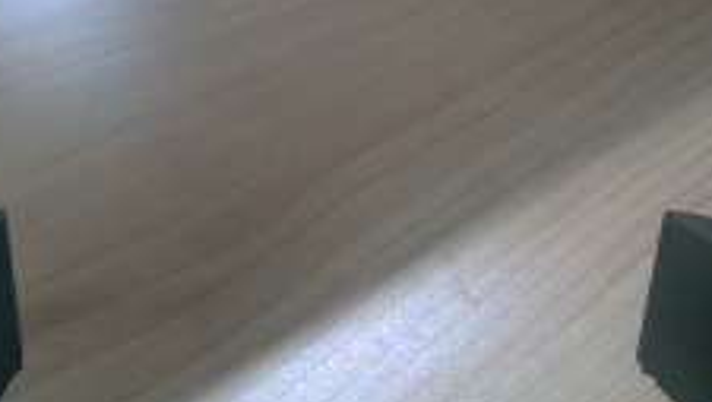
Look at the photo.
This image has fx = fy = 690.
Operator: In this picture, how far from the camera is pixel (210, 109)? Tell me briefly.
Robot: Approximately 21 cm.
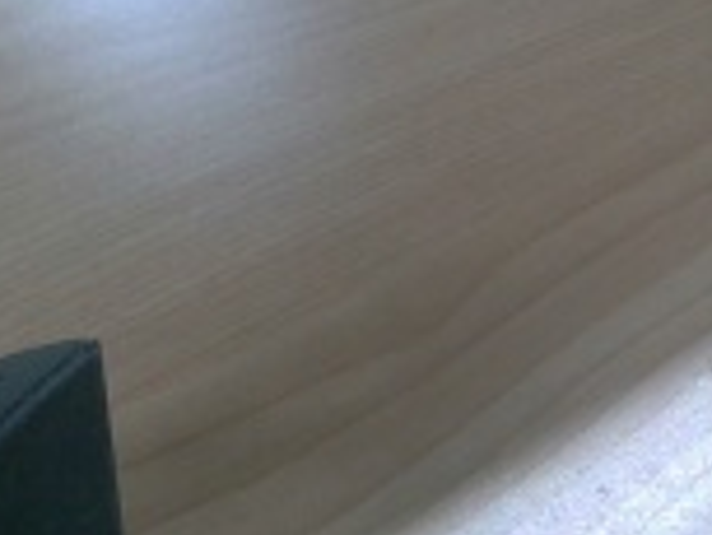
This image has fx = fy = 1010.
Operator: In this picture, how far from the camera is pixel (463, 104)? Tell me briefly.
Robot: Approximately 22 cm.
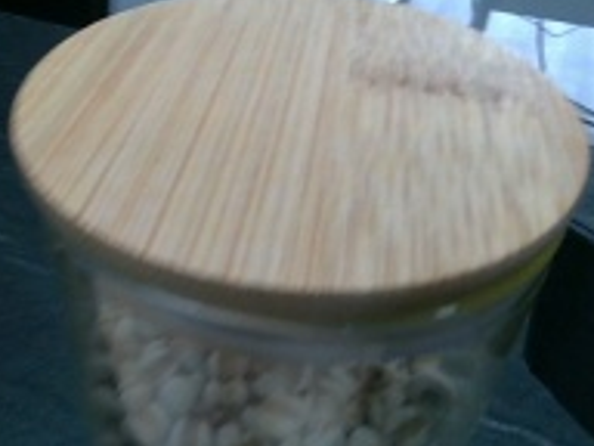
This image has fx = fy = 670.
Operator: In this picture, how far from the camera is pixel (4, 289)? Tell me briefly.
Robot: Approximately 39 cm.
